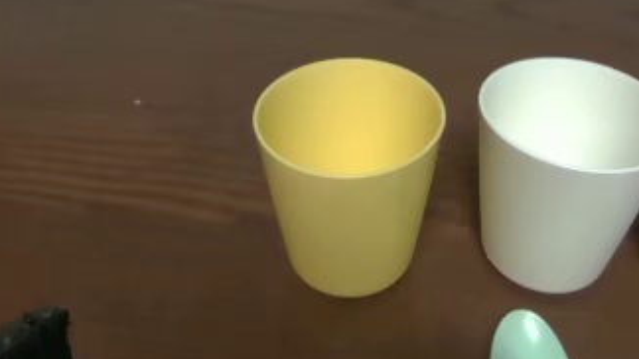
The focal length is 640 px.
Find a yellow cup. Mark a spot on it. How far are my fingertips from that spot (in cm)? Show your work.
Where the fingertips would meet: pixel (358, 336), depth: about 9.5 cm
Yellow cup: pixel (350, 111), depth: about 29.3 cm
Ahead = object depth - fingertip depth = 29.3 - 9.5 = 19.8 cm
Right of the fingertips: about -0.6 cm
Down from the fingertips: about -3.3 cm
Distance = sqrt(ahead^2 + right^2 + down^2) = sqrt(19.8^2 + (-0.6)^2 + (-3.3)^2) = 20.1 cm
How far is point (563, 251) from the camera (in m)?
0.26
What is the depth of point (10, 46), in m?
0.46
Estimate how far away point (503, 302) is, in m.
0.28
